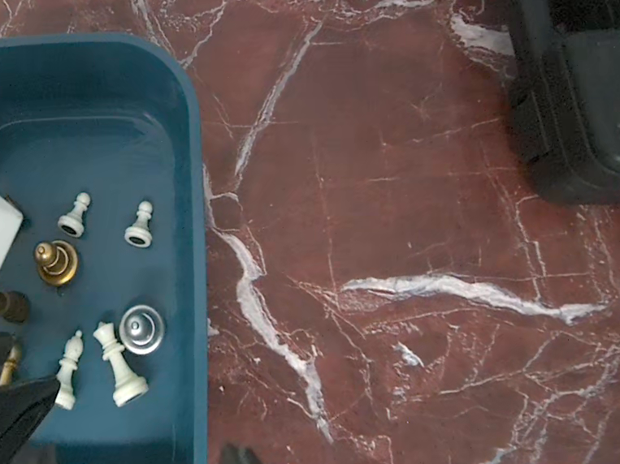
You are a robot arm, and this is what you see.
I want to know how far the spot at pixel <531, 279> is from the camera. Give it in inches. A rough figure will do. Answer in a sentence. The depth of the spot at pixel <531, 279> is 14 inches.
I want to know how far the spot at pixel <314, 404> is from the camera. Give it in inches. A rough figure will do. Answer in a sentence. The depth of the spot at pixel <314, 404> is 13 inches.
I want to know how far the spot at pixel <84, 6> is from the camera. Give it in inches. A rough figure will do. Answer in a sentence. The depth of the spot at pixel <84, 6> is 13 inches.
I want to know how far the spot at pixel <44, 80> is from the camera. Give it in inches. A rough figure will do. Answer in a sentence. The depth of the spot at pixel <44, 80> is 11 inches.
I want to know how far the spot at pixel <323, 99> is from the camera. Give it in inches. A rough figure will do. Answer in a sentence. The depth of the spot at pixel <323, 99> is 14 inches.
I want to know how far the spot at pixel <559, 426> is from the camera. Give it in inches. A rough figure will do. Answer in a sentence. The depth of the spot at pixel <559, 426> is 13 inches.
